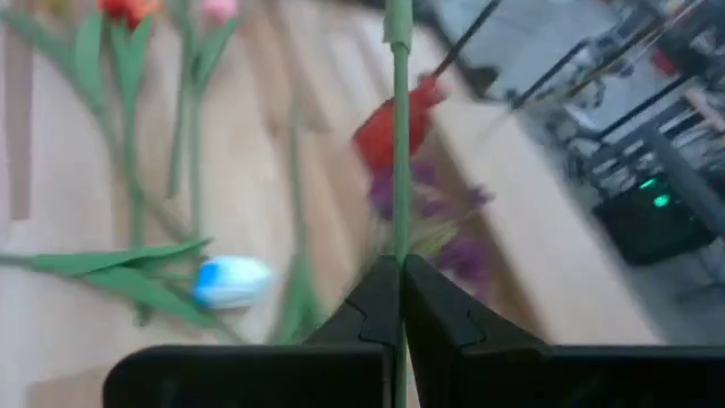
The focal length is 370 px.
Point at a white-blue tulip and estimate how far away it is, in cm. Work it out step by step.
Location: (235, 278)
Endpoints: (233, 256), (233, 307)
Apparent size = 307 - 256 = 51 px
True size ≈ 3.6 cm
Distance from the camera = focal length * true size / apparent size = 370 * 3.6 / 51 = 26.1 cm
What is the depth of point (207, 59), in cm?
36.4
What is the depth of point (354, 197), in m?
0.383
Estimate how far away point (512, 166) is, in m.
0.490
